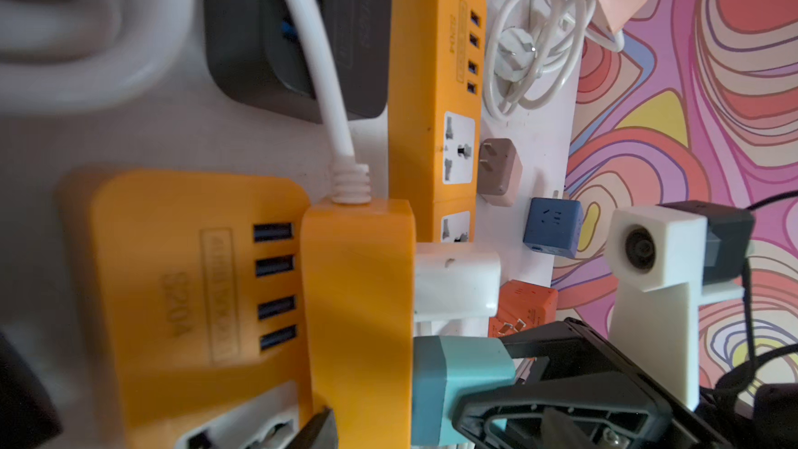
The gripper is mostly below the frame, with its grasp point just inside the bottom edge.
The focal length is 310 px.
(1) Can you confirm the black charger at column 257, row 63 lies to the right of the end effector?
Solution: no
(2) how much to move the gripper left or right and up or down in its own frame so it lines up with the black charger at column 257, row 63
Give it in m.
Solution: 0.049 to the left; 0.095 up
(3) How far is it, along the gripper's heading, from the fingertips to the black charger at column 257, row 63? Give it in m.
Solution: 0.034
